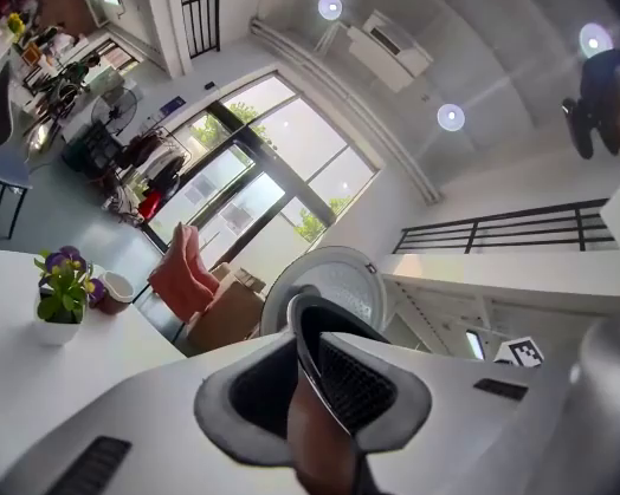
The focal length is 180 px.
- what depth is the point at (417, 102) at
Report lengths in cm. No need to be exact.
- 297 cm
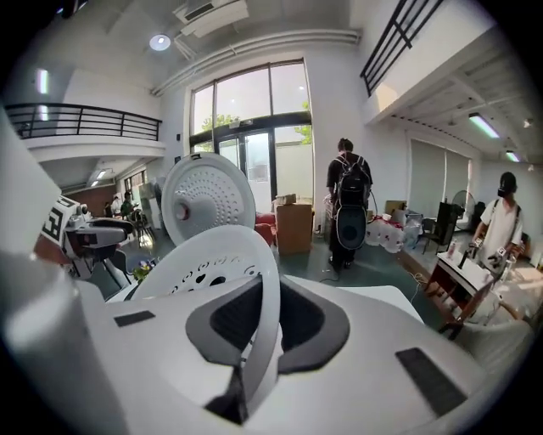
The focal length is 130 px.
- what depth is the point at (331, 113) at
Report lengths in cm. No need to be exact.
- 216 cm
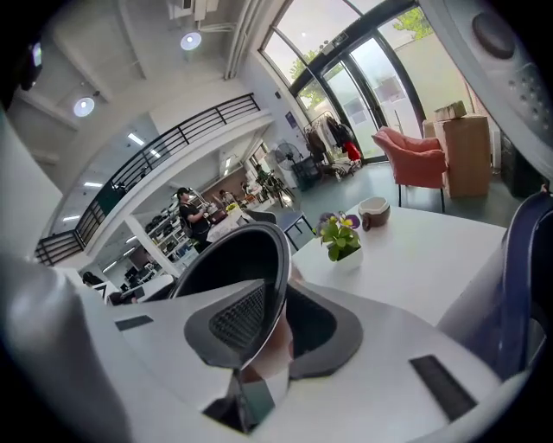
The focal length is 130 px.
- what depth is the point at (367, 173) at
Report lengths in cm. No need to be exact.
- 236 cm
